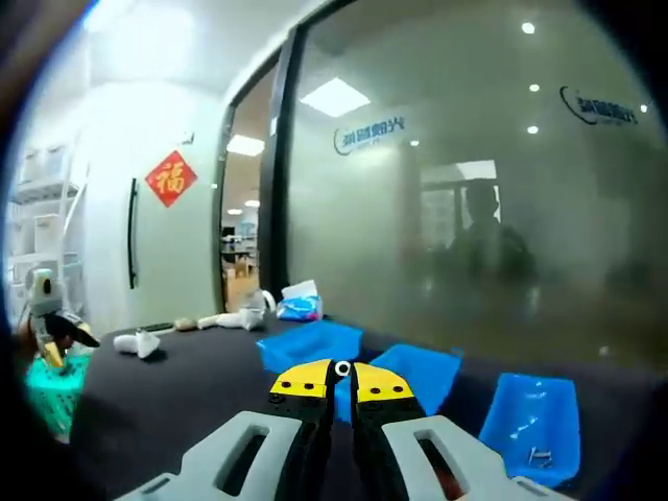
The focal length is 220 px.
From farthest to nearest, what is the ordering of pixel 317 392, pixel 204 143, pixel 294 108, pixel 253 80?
pixel 204 143
pixel 253 80
pixel 294 108
pixel 317 392

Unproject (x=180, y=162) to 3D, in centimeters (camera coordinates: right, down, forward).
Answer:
(-123.8, -72.0, 120.9)

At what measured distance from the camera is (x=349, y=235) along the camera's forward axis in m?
0.606

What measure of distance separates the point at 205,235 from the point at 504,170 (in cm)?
174.6

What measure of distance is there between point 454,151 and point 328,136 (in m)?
0.417

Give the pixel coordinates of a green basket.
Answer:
(47, 381)

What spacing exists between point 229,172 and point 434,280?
1655 millimetres

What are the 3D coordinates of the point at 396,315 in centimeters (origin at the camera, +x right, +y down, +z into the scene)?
(12.5, 14.1, 51.6)

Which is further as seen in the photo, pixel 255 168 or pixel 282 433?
pixel 255 168

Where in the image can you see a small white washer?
(341,367)

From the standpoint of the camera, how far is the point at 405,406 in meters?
0.063

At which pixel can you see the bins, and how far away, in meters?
[310,342], 0.436 meters

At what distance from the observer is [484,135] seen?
333mm

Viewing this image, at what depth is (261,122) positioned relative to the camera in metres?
1.208

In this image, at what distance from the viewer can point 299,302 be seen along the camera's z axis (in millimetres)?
612

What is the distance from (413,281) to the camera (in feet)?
1.574

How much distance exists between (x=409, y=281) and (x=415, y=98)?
1.488 feet

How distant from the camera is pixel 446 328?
16.82 inches

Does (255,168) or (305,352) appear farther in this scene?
(255,168)

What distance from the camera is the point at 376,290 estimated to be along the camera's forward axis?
553 mm
